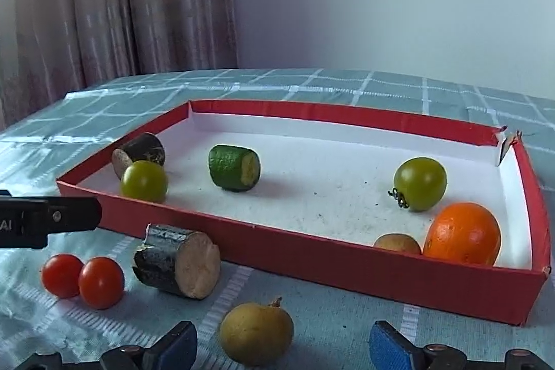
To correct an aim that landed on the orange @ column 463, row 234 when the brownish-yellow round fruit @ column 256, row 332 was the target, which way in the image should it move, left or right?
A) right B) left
B) left

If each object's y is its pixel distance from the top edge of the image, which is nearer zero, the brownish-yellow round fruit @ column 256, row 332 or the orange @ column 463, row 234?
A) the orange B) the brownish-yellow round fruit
A) the orange

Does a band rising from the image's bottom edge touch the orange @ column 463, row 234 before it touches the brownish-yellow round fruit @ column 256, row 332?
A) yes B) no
B) no

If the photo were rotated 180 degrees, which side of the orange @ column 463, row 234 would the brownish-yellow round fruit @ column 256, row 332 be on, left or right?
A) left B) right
B) right

